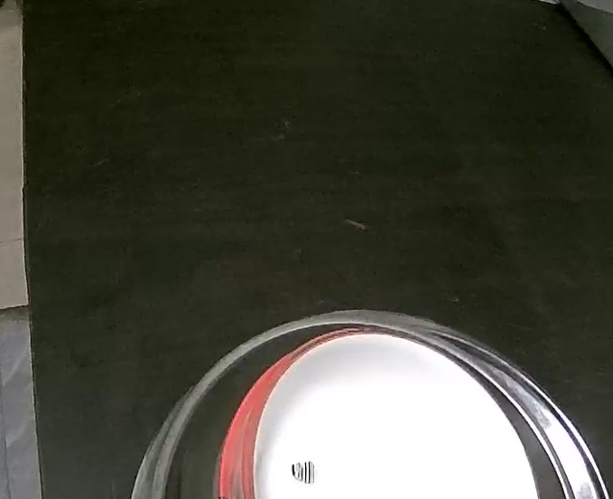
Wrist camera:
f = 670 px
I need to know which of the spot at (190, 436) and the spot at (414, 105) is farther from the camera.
the spot at (414, 105)
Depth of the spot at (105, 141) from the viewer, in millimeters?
302 millimeters
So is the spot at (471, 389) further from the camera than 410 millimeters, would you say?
no
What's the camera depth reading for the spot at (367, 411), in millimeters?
159 millimeters
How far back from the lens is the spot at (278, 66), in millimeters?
365 millimeters
